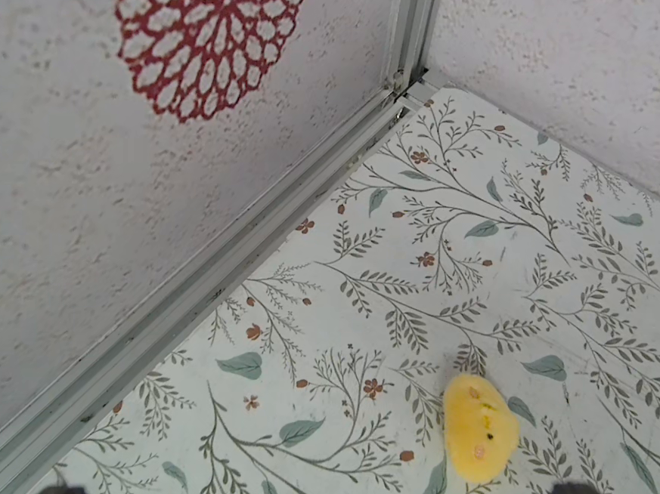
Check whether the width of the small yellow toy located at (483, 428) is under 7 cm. yes
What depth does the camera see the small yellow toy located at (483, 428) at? Around 322 mm.
